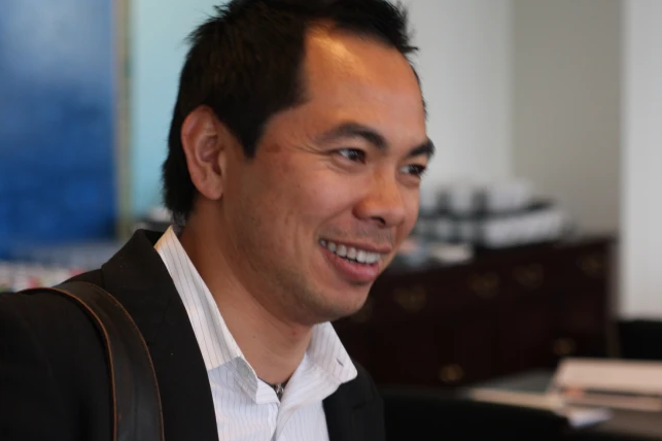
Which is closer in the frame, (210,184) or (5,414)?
(5,414)

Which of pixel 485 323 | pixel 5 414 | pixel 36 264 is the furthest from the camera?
pixel 485 323

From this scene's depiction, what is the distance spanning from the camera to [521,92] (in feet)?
19.3

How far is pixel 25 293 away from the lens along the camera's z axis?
112 centimetres

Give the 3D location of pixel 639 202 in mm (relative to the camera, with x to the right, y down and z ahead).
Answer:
(1678, -98, 5583)

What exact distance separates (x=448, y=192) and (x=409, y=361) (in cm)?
97

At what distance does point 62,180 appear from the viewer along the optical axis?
12.0 feet

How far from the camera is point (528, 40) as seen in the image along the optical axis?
19.1 feet

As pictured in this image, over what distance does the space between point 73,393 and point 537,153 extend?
5029 mm

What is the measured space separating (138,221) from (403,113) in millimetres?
2741

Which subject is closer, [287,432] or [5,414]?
[5,414]

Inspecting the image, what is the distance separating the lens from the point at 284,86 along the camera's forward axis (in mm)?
1254

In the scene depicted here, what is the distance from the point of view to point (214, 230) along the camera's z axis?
1.31 metres

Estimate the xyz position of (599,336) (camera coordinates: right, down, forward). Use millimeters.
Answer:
(1395, 601, 5336)

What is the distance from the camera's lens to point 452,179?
5.40 meters

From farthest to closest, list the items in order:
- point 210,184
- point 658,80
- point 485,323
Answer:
point 658,80 → point 485,323 → point 210,184

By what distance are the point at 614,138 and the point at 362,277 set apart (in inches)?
179

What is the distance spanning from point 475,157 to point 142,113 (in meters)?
2.30

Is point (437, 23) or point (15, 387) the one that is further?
point (437, 23)

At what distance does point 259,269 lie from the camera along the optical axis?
126cm

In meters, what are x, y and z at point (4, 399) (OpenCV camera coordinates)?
(-0.32, 0.18, 1.00)

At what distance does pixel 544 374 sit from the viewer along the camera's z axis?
3.15 m

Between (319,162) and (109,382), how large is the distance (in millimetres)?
362
